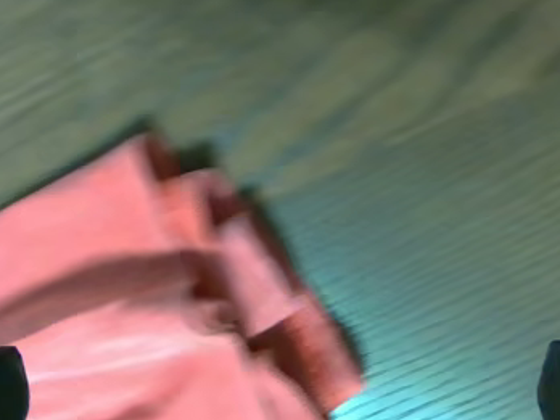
The scene depth at pixel (205,58) is 216 millimeters.
As far as I can tell, pixel (232,259) is 225 millimeters from the camera.
The real-world distance between pixel (134,206) and pixel (232,259) is approximately 49 millimeters.
Pixel (333,366) is at a depth of 228 millimeters.
Along the camera's viewing axis, pixel (380,399) is 231 millimeters out.
